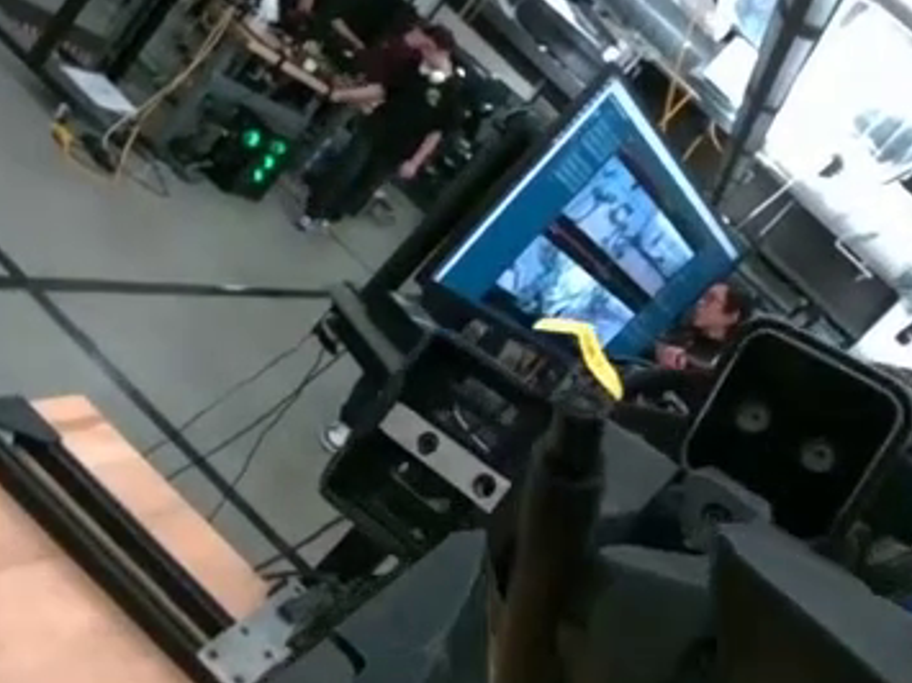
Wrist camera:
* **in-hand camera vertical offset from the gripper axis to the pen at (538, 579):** 0.5 centimeters down.
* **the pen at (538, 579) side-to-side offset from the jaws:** 0.7 centimeters left.
